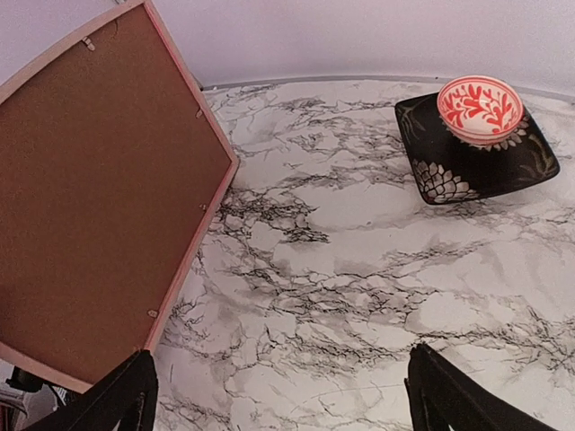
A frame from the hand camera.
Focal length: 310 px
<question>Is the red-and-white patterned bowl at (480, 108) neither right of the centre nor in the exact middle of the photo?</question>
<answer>No.</answer>
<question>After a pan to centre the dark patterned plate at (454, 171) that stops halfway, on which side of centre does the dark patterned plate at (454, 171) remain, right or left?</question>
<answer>Right.</answer>
